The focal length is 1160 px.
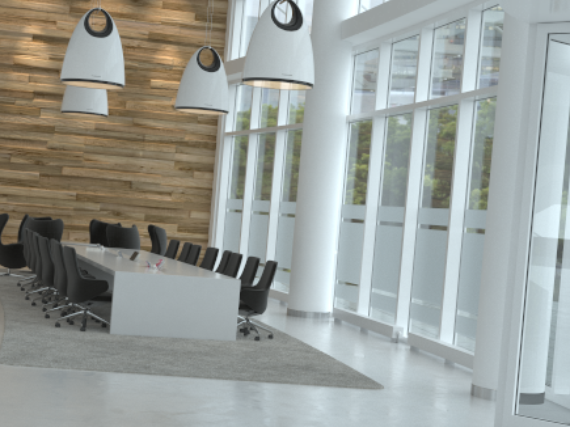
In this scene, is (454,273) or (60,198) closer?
(454,273)

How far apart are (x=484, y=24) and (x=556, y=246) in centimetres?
610

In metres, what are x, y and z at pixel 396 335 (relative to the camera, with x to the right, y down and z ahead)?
(1.45, 1.60, 15.32)

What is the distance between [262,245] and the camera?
74.0 ft

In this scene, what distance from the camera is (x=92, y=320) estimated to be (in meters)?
14.6

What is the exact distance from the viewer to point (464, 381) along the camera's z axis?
473 inches

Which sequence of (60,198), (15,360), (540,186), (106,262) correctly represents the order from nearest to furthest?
(540,186) → (15,360) → (106,262) → (60,198)

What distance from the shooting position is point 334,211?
1803 cm

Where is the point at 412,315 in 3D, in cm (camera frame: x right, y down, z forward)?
(169, 136, 1571)

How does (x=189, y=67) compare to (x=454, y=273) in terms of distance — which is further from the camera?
(x=189, y=67)

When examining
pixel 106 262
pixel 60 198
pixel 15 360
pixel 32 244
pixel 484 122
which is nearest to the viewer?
pixel 15 360

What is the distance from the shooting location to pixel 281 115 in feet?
71.7

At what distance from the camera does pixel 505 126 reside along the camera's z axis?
35.9 feet

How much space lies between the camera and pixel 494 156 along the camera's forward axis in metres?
11.0

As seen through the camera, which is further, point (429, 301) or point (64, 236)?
point (64, 236)

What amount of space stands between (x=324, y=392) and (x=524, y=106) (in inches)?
125

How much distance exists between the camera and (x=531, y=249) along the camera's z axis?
8762mm

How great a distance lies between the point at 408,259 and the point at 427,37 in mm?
3009

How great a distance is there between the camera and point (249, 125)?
23375 millimetres

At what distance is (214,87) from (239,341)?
578cm

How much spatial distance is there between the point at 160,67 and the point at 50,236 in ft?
20.0

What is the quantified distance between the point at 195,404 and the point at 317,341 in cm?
564

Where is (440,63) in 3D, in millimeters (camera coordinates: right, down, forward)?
(2040, -1971, 15476)
